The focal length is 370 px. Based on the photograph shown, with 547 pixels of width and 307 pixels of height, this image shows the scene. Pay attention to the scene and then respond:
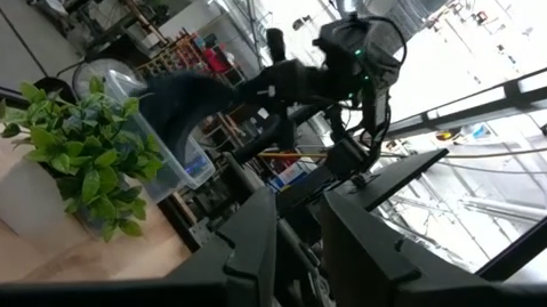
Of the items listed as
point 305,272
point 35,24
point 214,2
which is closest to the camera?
point 305,272

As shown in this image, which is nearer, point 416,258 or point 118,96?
point 416,258

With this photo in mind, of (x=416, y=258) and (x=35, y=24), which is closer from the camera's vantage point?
(x=416, y=258)

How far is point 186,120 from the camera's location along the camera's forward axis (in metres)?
0.531

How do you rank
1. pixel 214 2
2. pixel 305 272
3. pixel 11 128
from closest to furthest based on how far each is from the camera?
pixel 11 128 → pixel 305 272 → pixel 214 2

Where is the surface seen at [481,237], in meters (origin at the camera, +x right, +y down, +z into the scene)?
(1.987, 0.806, 3.566)

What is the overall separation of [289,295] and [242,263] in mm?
1005

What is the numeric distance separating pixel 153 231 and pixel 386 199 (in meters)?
0.653

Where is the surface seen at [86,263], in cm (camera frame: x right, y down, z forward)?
(-21.6, 12.6, 42.5)

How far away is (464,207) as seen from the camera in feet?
11.908

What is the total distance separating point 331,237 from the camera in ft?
0.300

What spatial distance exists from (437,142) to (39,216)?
3.801m

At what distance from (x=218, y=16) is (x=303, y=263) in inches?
149.15

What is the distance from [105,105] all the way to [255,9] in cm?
413.5

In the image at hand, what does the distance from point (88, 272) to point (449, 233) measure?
12.772 feet

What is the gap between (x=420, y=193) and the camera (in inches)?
151.86

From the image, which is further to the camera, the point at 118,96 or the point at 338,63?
the point at 338,63

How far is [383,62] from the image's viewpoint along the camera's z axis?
1.781ft

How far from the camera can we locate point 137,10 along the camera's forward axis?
11.608 feet

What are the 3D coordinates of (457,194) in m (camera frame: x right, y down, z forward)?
(1.826, 0.406, 3.696)

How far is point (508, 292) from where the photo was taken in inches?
1.45

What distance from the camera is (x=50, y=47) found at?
281.0 cm

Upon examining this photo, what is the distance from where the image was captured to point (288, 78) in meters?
0.554
